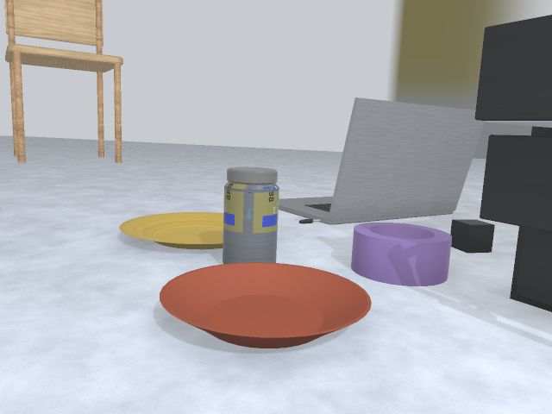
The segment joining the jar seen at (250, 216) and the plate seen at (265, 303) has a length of 114 mm.
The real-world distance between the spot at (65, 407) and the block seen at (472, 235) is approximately 555 mm.
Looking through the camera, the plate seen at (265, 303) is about 406 mm away.
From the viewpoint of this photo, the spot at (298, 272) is 446 mm away.
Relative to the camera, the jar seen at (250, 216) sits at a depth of 488 mm.
